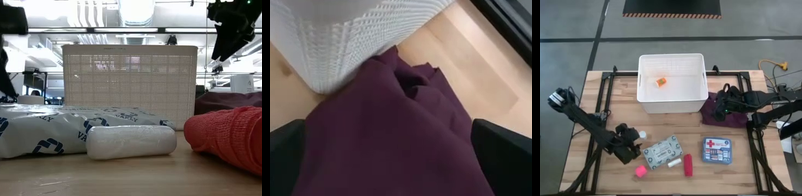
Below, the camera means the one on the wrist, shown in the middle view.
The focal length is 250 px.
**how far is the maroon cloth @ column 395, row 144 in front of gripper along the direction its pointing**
8.4 centimeters

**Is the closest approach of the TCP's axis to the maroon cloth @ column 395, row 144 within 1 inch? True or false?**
false

